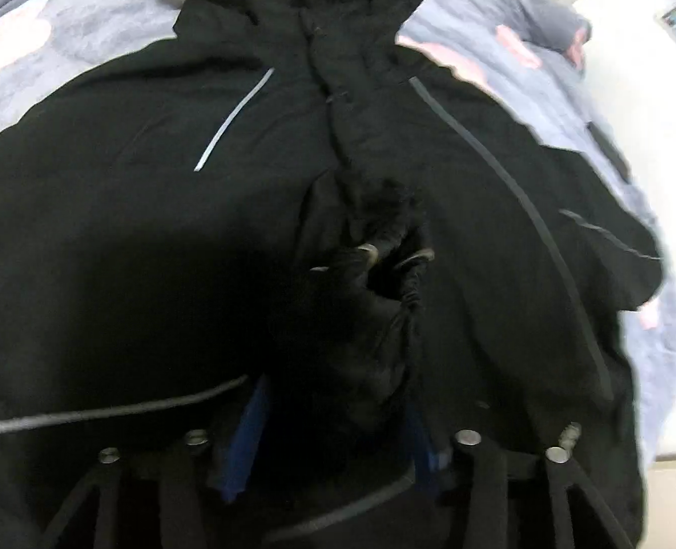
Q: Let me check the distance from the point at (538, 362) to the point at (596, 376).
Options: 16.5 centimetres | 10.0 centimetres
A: 10.0 centimetres
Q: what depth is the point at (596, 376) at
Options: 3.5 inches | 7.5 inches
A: 7.5 inches
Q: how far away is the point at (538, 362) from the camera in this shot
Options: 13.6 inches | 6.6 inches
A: 6.6 inches
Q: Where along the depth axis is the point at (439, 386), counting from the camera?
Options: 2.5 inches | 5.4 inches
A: 5.4 inches
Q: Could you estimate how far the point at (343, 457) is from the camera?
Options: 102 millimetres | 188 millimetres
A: 102 millimetres
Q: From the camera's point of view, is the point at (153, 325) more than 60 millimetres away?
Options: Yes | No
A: Yes
